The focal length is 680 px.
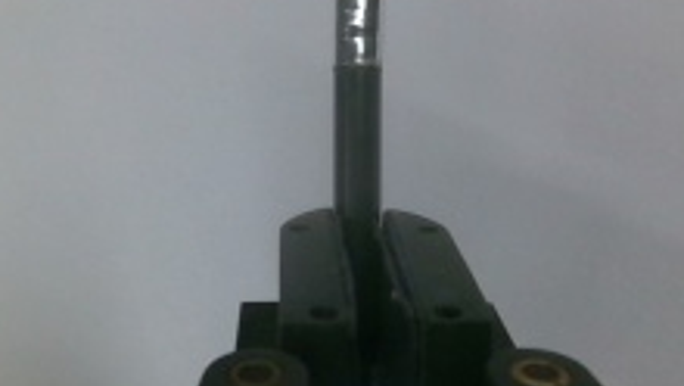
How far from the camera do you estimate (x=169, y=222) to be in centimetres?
16.4

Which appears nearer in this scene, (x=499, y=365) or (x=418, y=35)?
(x=499, y=365)

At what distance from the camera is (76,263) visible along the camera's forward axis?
0.164 meters

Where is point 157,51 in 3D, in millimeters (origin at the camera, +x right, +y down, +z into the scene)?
(-51, -39, 186)

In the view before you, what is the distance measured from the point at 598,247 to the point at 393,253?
0.251ft

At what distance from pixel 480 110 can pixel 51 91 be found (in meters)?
0.117

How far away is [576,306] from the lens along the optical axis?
0.142 meters

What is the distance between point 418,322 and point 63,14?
0.167m

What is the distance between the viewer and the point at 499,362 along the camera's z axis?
71 millimetres

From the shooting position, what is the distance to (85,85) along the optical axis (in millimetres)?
185

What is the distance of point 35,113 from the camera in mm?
184

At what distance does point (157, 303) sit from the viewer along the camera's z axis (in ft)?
0.513

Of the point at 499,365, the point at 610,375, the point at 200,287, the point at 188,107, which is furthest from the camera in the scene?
the point at 188,107

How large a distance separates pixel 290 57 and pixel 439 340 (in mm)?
120

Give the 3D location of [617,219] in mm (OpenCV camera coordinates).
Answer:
(59, 6, 149)

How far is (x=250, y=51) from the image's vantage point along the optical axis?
0.595 feet

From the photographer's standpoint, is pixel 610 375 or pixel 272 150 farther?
pixel 272 150

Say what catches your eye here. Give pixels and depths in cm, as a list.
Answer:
- thin dark brush (352, 14): 9.0 cm
